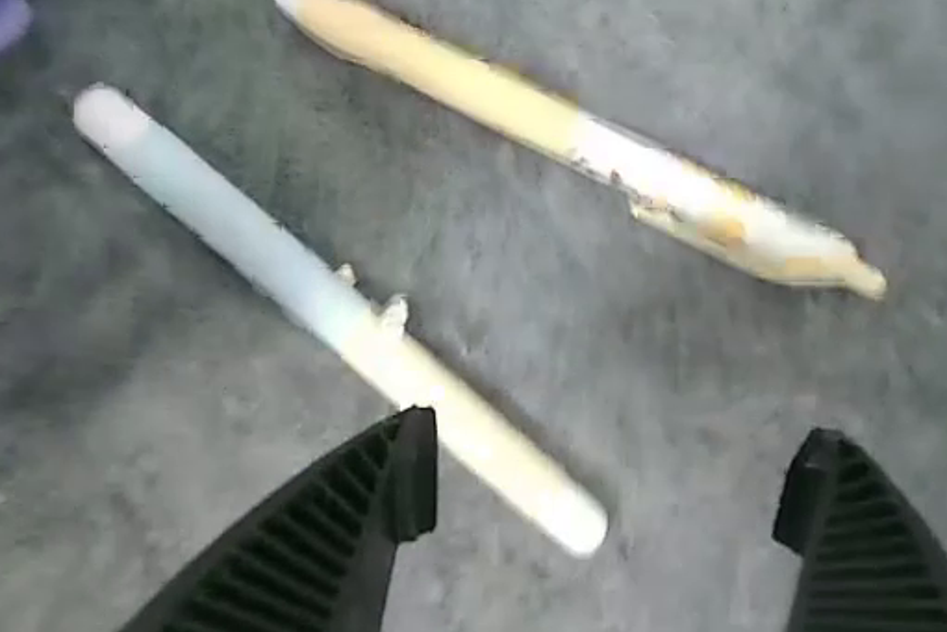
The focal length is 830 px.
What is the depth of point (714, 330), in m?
0.194
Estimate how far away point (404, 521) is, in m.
0.117
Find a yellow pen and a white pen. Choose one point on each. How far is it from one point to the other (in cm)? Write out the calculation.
Yellow pen: at (582, 138), depth ≈ 18.7 cm
White pen: at (323, 306), depth ≈ 18.5 cm
Offset across the image ≈ 6.9 cm
Depth offset = 18.7 − 18.5 = 0.2 cm
Straight-line distance = √(offset across the image² + depth offset²) = √(6.9² + 0.2²) = 6.9 cm
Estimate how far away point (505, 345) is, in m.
0.191
